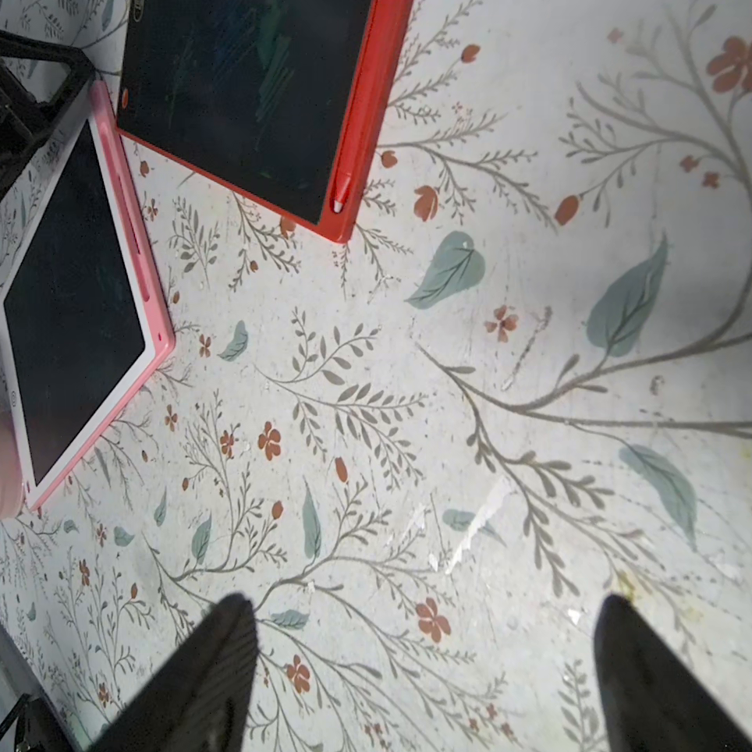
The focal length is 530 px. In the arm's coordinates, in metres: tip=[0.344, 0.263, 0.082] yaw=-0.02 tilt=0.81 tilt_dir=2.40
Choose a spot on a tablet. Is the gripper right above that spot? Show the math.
Tablet: at (83, 329)
Where the gripper would land: (581, 524)
Offset right in the image: about -0.349 m
Offset up in the image: about 0.056 m
Image right, in the arm's axes = (cos(yaw), sin(yaw)) = (cos(-0.02), sin(-0.02)) = (1.000, -0.020)
Image up, in the arm's axes = (-sin(yaw), cos(yaw)) = (0.020, 1.000)
Move = offset right * image right + offset up * image up = -0.349 * (1.000, -0.020) + 0.056 * (0.020, 1.000) = (-0.348, 0.063) m
Target = tip + move = (0.344, 0.263) + (-0.348, 0.063) = (-0.004, 0.326) m
Length of the move = sqrt((-0.348)^2 + 0.063^2) = 0.354 m
Lined up (within 0.02 m)? 0.354 >= 0.02, so no
